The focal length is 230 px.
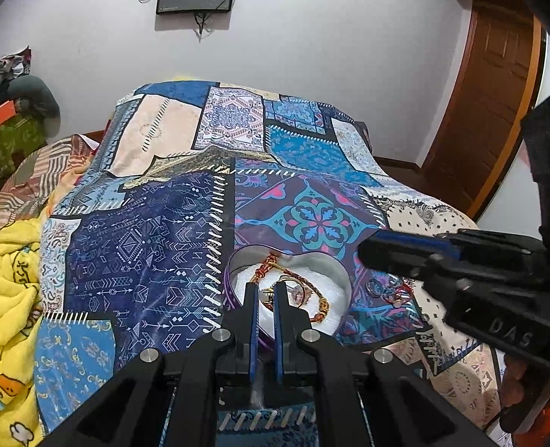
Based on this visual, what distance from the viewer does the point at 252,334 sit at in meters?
0.079

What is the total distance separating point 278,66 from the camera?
1155 millimetres

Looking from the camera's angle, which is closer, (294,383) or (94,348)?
(294,383)

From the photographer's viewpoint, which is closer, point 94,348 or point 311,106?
point 94,348

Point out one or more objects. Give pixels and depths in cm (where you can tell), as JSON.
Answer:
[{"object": "patchwork bedspread", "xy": [175, 229], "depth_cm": 20.7}, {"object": "yellow blanket", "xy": [3, 301]}, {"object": "wooden door", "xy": [491, 99]}]

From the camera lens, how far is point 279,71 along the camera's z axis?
1183mm

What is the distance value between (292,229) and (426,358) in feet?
0.630

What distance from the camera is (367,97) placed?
140.8 cm

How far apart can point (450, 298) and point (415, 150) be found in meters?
2.310

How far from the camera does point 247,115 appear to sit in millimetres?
580

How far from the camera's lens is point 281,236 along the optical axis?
0.234 metres

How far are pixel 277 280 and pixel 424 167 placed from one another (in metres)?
2.272

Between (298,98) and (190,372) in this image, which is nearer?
(190,372)

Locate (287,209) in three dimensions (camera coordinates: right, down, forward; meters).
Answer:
(0.014, -0.015, 0.256)

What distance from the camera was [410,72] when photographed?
128.5 centimetres

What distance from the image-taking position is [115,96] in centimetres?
98.1

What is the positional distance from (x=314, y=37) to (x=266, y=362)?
152.8 centimetres

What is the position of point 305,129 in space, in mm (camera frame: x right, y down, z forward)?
(86, -266, 623)
